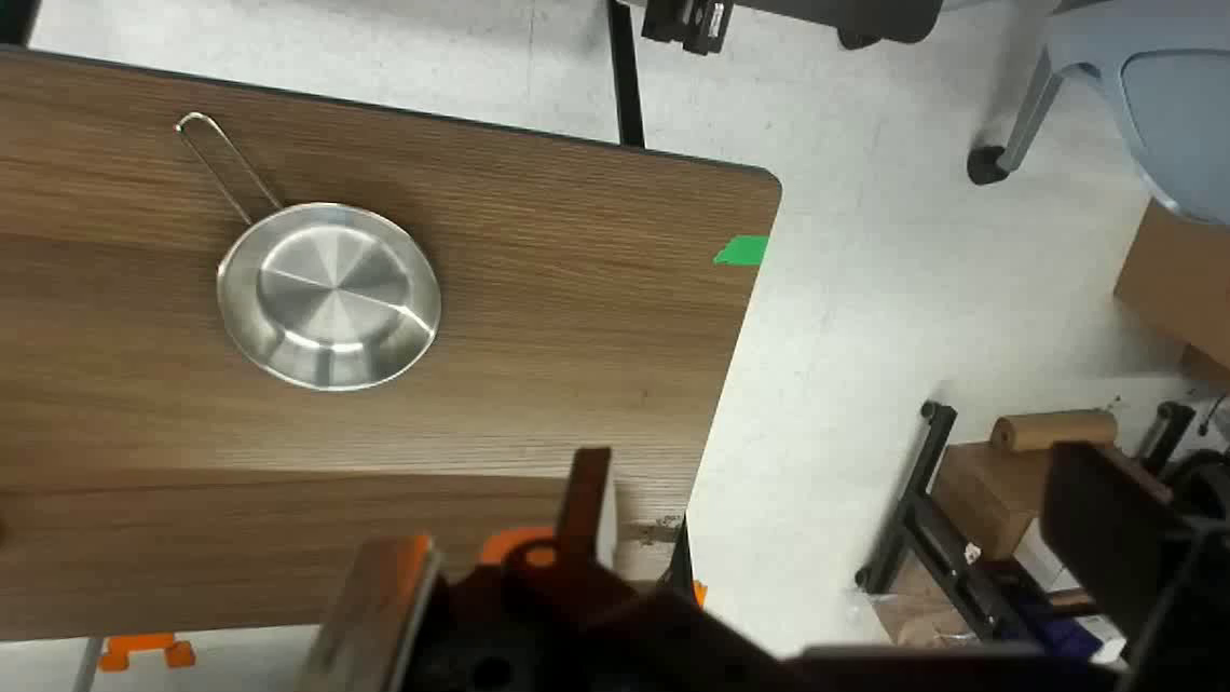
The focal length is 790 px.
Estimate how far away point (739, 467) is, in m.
1.585
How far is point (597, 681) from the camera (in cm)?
9.5
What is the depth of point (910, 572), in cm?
173.9
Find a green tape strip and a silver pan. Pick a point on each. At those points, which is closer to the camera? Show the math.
Green tape strip: pixel (746, 249), depth ~ 61.1 cm
Silver pan: pixel (328, 293), depth ~ 53.4 cm
Depths: 53.4 < 61.1
Closer: silver pan
